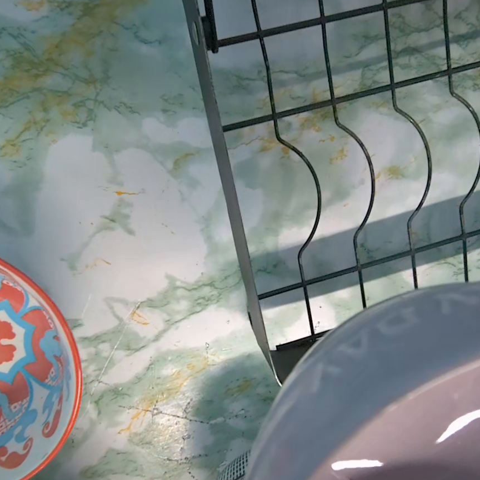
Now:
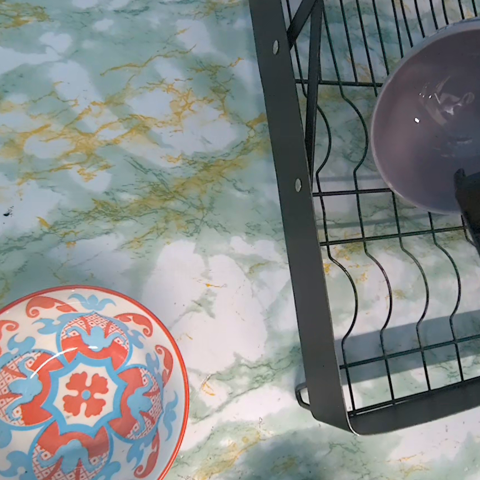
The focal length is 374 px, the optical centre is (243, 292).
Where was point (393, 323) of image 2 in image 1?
[380, 215]
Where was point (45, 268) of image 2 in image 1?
out of view
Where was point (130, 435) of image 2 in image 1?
[48, 381]
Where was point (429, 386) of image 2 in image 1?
[425, 290]
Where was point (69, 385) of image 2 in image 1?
out of view
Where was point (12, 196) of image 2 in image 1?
out of view
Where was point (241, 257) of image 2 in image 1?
[161, 148]
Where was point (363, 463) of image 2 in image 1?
hidden
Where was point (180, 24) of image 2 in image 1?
out of view
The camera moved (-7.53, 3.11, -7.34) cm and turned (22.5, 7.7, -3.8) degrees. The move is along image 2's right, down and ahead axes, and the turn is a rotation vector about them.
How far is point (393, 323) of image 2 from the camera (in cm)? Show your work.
Same point in image 1: (380, 215)
Lens distortion: small, but non-square pixels can throw off triangulation
Depth: about 33.1 cm
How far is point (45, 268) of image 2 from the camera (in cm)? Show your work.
Same point in image 1: out of view, so can't triangulate
Depth: about 25.7 cm
